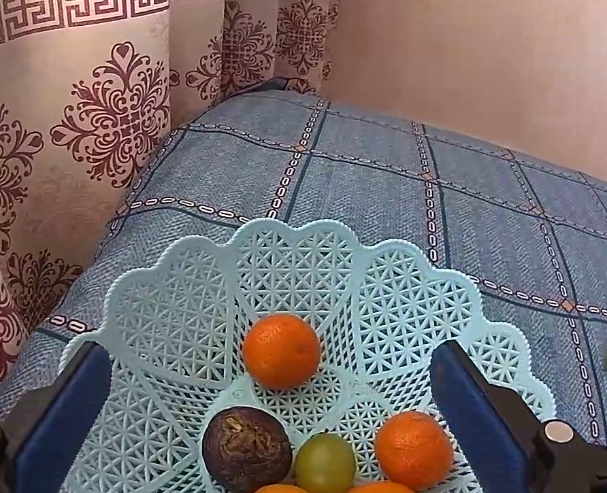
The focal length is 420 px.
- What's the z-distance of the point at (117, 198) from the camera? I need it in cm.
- 36.3 cm
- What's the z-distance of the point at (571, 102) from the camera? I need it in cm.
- 93.4 cm
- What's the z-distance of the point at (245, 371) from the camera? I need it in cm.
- 21.5 cm
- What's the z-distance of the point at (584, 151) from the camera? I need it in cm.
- 99.8 cm
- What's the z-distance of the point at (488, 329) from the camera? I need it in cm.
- 20.3 cm
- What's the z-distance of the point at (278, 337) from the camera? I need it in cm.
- 19.5 cm
